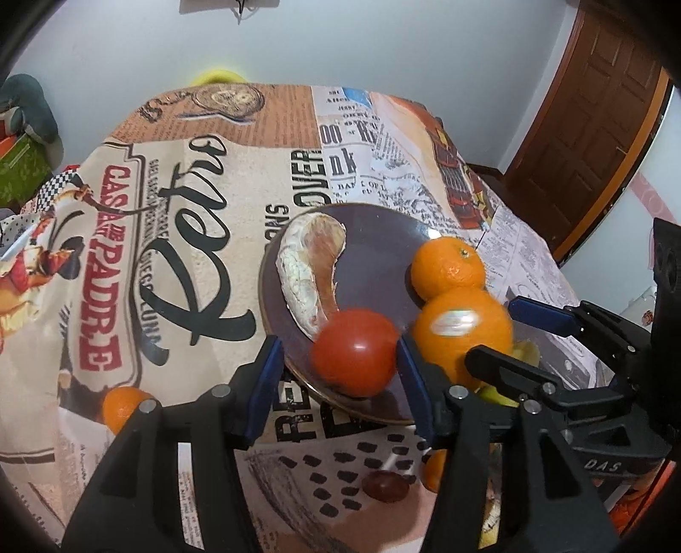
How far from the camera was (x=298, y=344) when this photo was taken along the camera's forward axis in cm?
15.0

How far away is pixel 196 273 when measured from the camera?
17.9 cm

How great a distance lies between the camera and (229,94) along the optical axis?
0.347 meters

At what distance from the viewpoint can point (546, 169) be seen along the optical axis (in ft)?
4.556

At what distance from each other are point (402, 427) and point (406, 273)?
12.6 centimetres

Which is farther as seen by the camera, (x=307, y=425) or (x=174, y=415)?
(x=307, y=425)

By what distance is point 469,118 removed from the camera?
1364 mm

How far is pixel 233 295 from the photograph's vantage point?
0.175 metres

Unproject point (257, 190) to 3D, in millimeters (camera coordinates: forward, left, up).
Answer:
(258, 89, 89)

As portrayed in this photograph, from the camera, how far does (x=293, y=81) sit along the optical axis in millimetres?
939

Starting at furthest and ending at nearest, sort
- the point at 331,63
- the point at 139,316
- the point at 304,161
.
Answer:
the point at 331,63 → the point at 304,161 → the point at 139,316

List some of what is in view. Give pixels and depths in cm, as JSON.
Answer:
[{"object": "tomato", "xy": [356, 351], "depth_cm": 11.3}]

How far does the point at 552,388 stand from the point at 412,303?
13.5 cm

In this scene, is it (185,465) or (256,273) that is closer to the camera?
(185,465)

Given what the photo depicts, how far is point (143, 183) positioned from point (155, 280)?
0.154 metres

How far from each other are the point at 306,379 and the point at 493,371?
98 millimetres

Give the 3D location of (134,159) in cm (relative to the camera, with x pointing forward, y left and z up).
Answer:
(23.3, 26.5, 14.7)

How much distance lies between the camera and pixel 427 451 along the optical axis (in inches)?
5.34
